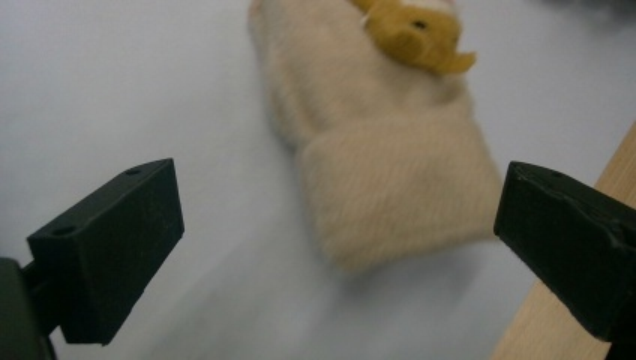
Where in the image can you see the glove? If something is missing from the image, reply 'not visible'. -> (390, 150)
